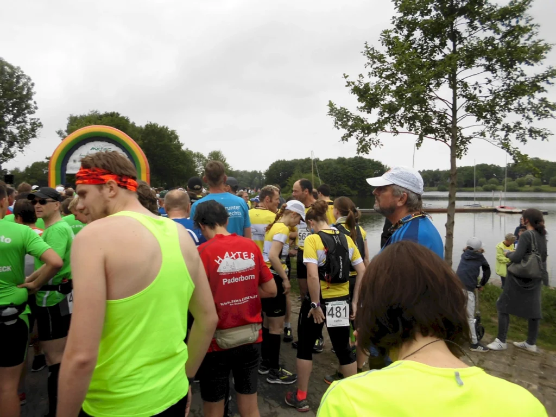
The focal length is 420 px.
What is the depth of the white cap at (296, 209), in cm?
378.0
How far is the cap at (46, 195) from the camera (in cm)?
320.0
